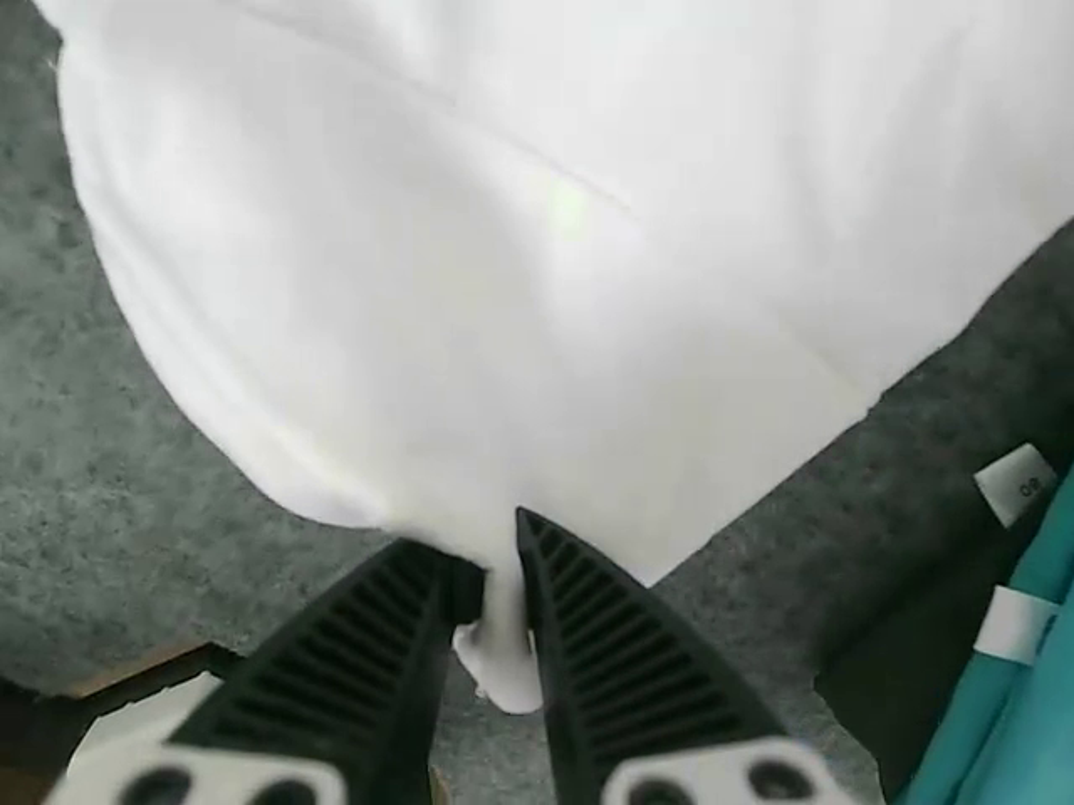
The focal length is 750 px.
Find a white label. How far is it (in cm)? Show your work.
Pixel: (1016, 638)
Edges: (1003, 658), (1027, 594)
Size in pixels = √((1027 − 1003)² + (658 − 594)²) = 68 px
Real size ≈ 1.4 cm
Distance = focal length × real size ÷ size in pixels = 750 × 1.4 ÷ 68 = 15.4 cm
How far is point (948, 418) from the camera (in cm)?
16.9
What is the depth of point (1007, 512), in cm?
17.6
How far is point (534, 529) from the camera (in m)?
0.125
